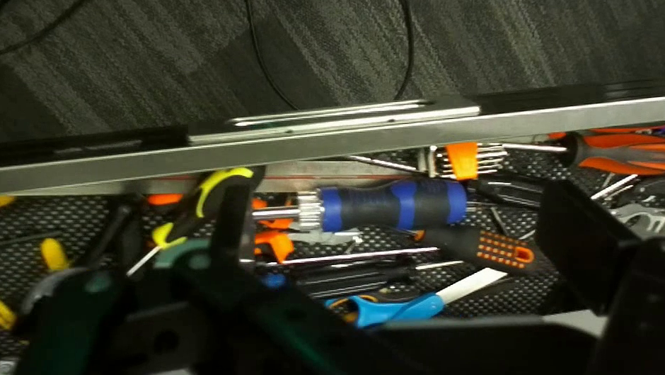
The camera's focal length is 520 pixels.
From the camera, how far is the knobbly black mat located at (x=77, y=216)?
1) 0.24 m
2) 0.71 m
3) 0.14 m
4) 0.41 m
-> 4
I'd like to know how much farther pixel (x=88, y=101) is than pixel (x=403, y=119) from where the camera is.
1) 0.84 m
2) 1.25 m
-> 1
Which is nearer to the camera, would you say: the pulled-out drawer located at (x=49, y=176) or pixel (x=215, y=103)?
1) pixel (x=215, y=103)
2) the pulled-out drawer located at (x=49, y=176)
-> 2
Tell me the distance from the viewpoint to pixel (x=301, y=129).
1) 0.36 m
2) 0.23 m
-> 1
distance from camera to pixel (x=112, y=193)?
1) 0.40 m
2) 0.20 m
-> 1
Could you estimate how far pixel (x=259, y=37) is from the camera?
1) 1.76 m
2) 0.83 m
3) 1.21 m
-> 3
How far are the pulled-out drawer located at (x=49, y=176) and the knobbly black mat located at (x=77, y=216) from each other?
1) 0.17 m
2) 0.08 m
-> 2
